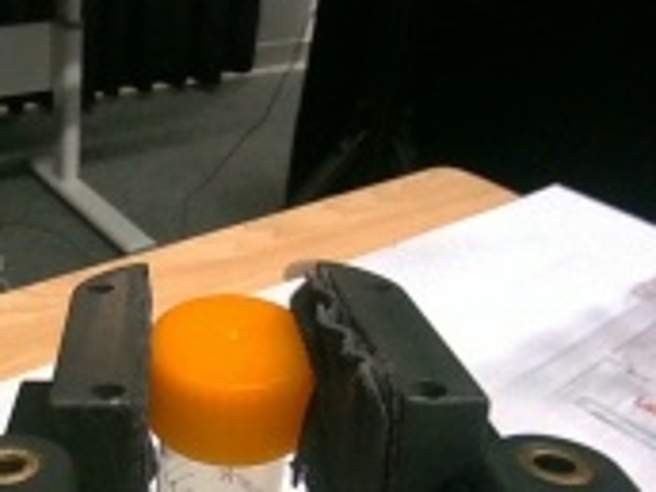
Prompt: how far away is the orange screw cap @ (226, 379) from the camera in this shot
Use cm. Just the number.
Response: 8.5

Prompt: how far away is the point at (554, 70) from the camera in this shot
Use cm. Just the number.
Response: 127.7

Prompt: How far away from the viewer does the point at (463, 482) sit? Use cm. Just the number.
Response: 7.6

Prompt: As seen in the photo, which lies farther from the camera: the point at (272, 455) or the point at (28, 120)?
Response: point at (28, 120)

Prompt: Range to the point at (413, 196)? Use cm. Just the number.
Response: 70.3

